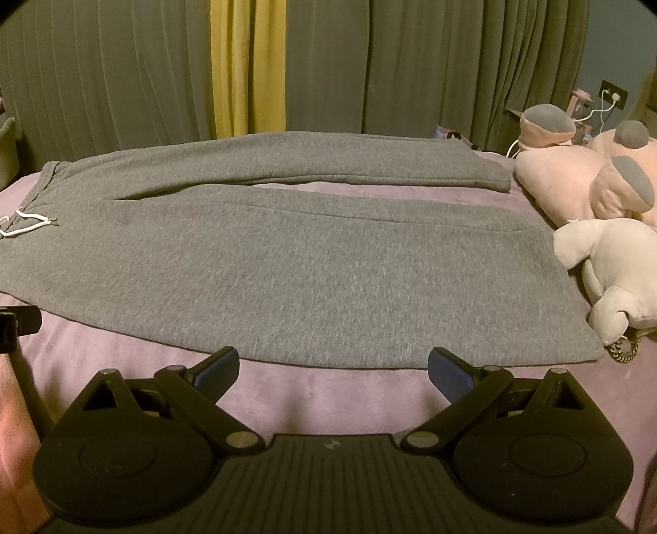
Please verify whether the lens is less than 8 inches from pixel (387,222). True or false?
False.
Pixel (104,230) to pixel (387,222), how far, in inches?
About 13.8 inches.
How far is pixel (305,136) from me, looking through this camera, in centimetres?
About 46.9 centimetres.
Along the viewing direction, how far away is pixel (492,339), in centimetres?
About 21.4 centimetres.
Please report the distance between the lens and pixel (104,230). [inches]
About 12.1 inches.
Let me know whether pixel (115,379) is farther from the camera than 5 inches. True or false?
False.
